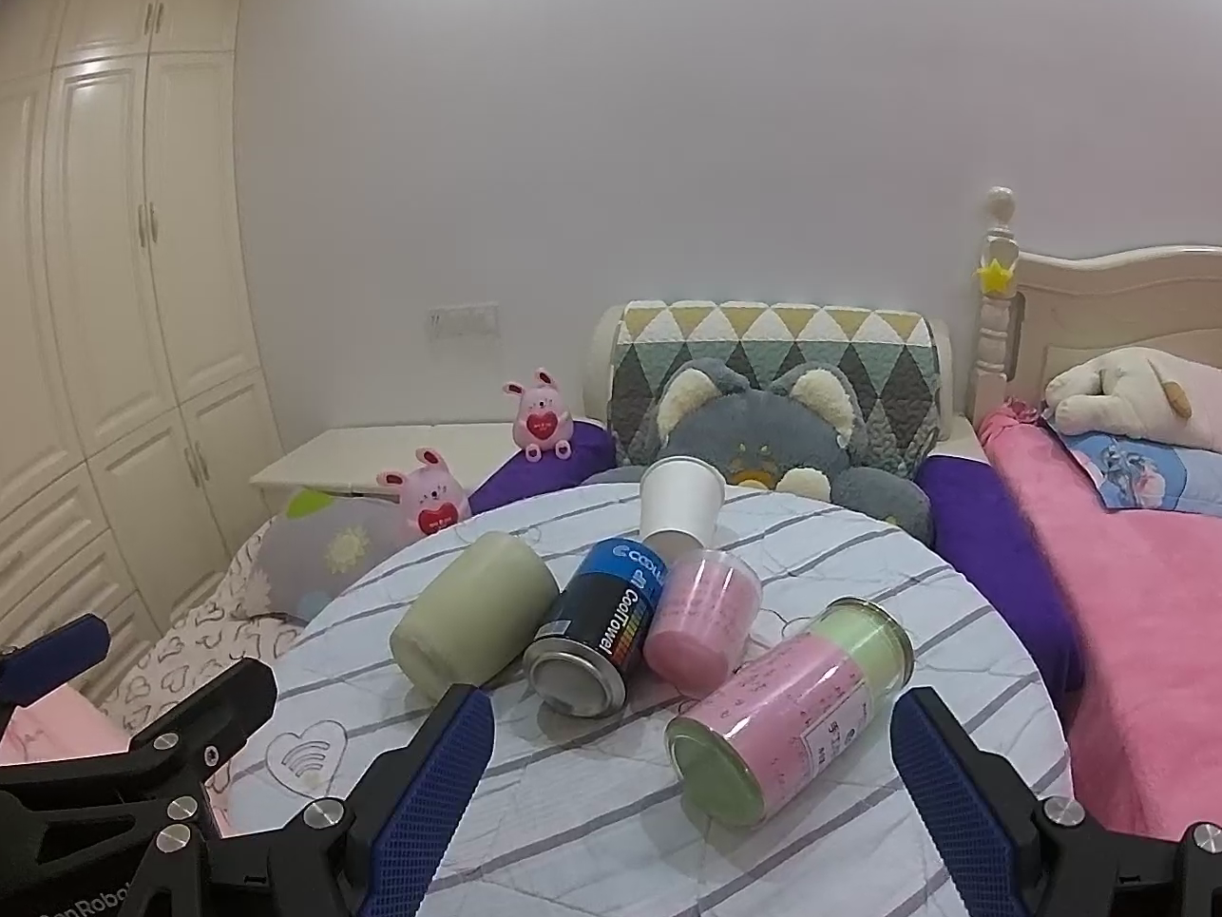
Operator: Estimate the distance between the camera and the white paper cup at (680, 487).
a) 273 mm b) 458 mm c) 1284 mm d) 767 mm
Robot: b) 458 mm
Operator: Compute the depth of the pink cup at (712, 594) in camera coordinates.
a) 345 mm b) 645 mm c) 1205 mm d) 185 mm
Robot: a) 345 mm
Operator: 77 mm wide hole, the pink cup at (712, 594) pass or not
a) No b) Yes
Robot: b) Yes
